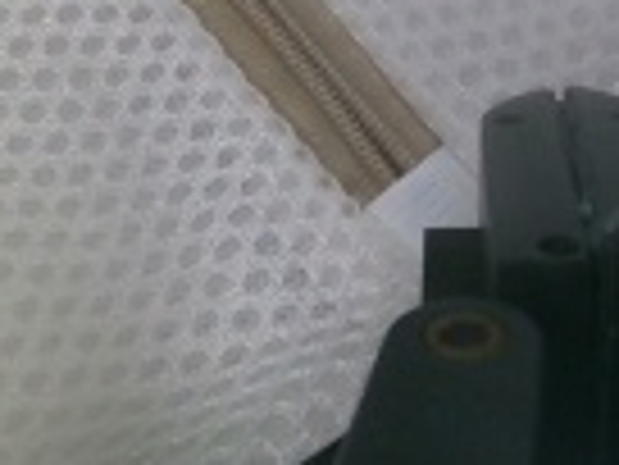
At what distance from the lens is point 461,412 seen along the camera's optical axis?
6.3cm

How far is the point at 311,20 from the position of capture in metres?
0.11

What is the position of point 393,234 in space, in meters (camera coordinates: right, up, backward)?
(0.008, 0.000, -0.097)

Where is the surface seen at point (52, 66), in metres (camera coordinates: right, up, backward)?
(-0.026, 0.018, -0.108)

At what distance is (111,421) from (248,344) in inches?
0.57

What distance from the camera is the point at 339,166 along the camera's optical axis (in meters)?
0.10

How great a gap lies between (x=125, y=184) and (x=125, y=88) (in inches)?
0.41

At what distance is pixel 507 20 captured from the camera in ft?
0.34

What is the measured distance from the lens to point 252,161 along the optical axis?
102 millimetres

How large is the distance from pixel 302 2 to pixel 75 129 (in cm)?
2.9

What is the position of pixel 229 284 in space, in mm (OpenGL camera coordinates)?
(-7, -5, -100)

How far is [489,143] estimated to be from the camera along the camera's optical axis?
0.09 meters

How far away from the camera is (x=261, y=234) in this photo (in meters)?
0.10

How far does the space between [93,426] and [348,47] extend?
0.05 m

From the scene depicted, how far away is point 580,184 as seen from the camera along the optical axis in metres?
0.08

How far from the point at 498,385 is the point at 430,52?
5.1 centimetres

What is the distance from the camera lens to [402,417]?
0.06 meters

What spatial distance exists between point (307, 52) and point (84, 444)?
4.5cm
